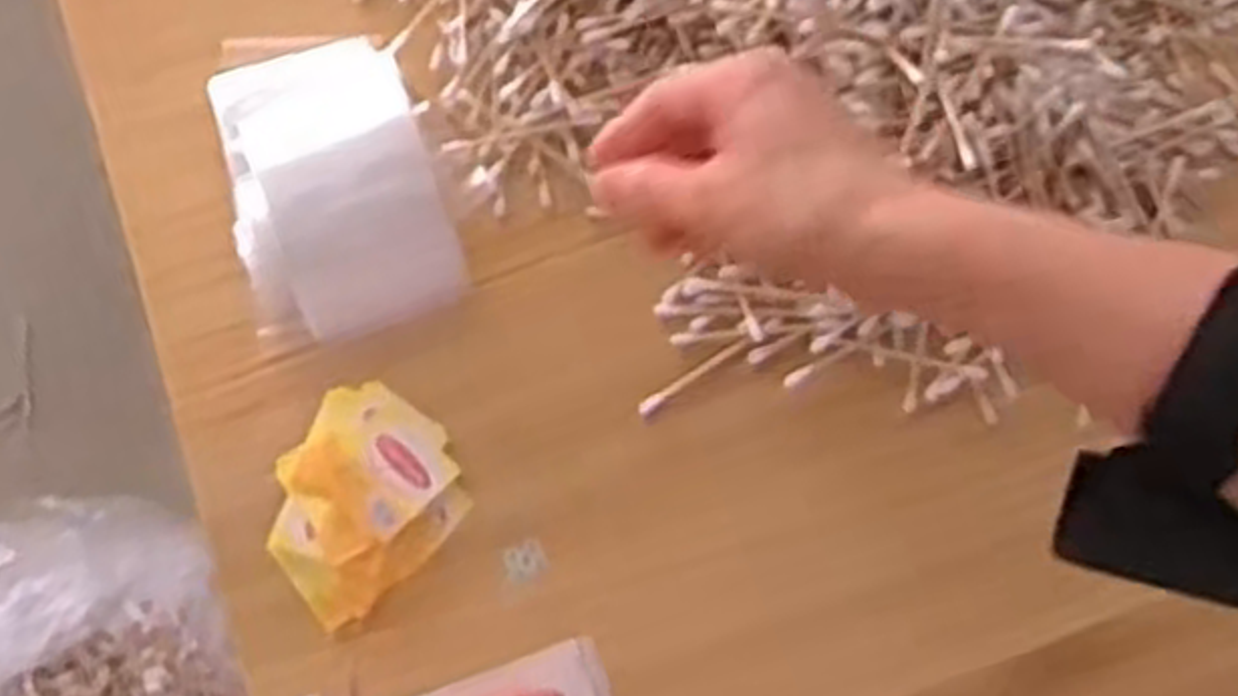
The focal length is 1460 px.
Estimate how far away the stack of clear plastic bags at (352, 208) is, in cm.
57.4
